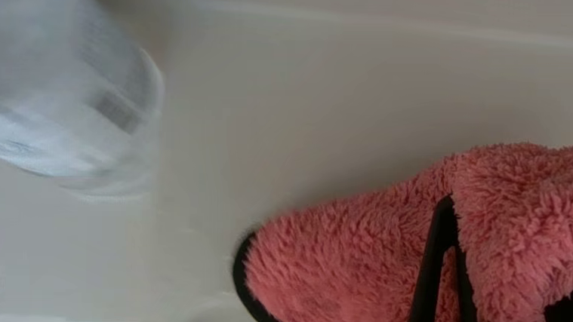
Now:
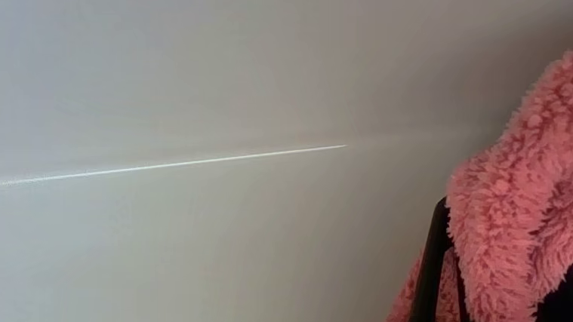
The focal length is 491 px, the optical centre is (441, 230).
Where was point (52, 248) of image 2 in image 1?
[310, 69]
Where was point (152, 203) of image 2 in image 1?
[385, 51]
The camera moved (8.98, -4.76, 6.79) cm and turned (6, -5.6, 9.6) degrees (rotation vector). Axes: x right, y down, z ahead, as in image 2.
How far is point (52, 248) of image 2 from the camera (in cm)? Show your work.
Same point in image 1: (310, 69)
Lens distortion: small
Without the rotation = (310, 69) rotated by (-6, 5.6, -9.6) degrees = (343, 146)
Shift in x = 343 − 52 = 291 px
Pixels from centre = 343 − 441 = -98 px
Depth = (focal length × move right − pixels from centre × move ahead) / shift = (491 × 8.98 − (-98) × 6.79) / 291 = (4409.18 − (-665.42)) / 291 = 5074.6 / 291 = 17.4 cm
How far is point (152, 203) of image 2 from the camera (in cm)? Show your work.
Same point in image 1: (385, 51)
Lens distortion: small
Without the rotation = (385, 51) rotated by (-6, 5.6, -9.6) degrees = (410, 116)
Shift in x = 410 − 152 = 258 px
Pixels from centre = 410 − 441 = -31 px
Depth = (focal length × move right − pixels from centre × move ahead) / shift = (491 × 8.98 − (-31) × 6.79) / 258 = (4409.18 − (-210.49)) / 258 = 4619.67 / 258 = 17.9 cm
